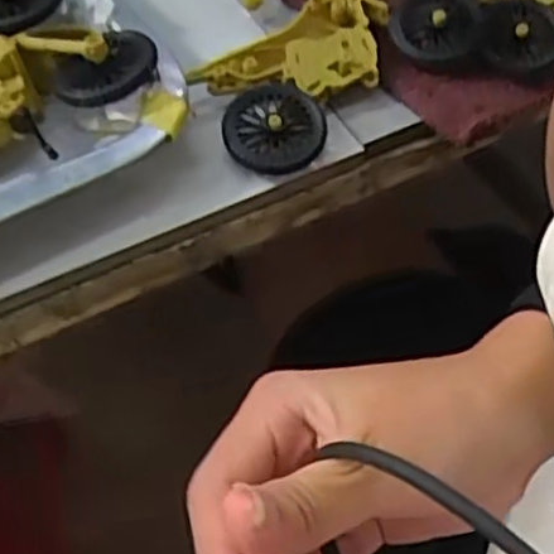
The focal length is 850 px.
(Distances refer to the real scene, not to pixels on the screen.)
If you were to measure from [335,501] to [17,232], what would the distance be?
140 millimetres

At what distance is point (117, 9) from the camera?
34.6 centimetres

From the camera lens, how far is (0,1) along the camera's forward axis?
1.110 feet

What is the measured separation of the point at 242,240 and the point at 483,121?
0.105 meters

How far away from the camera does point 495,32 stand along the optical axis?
354 millimetres

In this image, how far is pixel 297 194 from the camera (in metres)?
0.329

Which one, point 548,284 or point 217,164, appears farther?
point 217,164

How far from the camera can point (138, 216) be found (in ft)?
1.017

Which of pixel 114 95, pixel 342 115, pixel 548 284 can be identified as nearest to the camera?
pixel 548 284

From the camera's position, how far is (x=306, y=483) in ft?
0.740

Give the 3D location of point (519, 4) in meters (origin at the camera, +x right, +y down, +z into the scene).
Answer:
(0.100, -0.111, 0.361)

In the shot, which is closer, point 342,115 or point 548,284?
point 548,284

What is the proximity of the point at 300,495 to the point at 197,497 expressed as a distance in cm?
3.2

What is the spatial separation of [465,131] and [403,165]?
0.090ft

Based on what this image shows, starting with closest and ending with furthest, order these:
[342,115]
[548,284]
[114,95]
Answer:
[548,284] → [114,95] → [342,115]

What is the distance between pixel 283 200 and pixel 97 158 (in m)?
0.070

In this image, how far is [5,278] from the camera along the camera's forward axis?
0.291 meters

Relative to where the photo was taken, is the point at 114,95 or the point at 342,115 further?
the point at 342,115

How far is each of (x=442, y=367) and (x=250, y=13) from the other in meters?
0.187

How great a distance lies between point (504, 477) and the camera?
0.843 feet

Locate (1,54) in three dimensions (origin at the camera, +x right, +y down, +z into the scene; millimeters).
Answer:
(-97, -78, 319)

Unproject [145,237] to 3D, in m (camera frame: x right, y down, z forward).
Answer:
(-0.046, -0.013, 0.306)

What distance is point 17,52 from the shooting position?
31.8 cm
